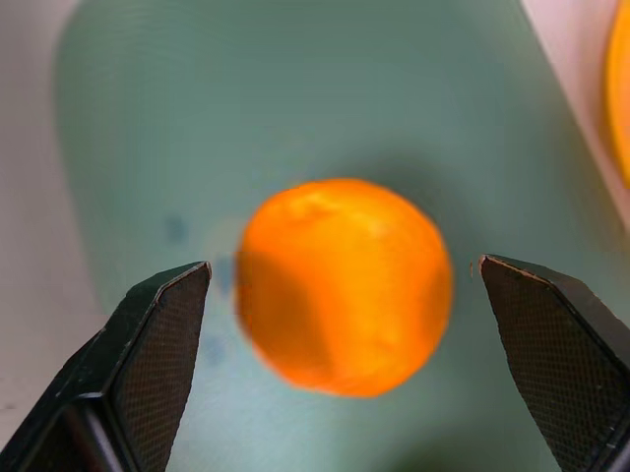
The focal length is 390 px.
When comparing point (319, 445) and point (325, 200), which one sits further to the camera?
point (319, 445)

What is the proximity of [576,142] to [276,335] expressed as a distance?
6.18 inches

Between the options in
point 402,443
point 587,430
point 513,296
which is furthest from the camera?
point 402,443

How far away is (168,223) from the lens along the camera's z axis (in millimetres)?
162

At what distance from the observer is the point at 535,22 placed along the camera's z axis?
0.173 metres

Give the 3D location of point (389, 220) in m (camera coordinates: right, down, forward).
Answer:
(0.019, -0.004, 0.094)

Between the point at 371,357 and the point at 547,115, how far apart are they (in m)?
0.143

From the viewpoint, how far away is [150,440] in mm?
66

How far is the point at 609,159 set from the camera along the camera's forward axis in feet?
0.546

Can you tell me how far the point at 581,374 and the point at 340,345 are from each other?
0.157ft

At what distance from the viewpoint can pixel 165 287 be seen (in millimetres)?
77

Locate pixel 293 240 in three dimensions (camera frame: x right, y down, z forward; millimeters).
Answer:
(-4, 1, 96)

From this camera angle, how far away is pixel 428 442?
0.429 ft

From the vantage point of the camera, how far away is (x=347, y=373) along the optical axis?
0.093 m

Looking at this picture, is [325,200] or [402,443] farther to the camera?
[402,443]

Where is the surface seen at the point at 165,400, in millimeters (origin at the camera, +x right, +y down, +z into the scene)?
(-27, 31, 72)

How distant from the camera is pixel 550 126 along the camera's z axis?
0.168 metres

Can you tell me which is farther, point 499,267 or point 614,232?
point 614,232

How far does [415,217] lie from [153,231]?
11.2cm

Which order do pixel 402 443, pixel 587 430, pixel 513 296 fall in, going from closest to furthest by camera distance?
pixel 587 430, pixel 513 296, pixel 402 443

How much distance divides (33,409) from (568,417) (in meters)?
0.087

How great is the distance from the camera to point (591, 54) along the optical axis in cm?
17.0

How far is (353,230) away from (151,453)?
0.061 metres
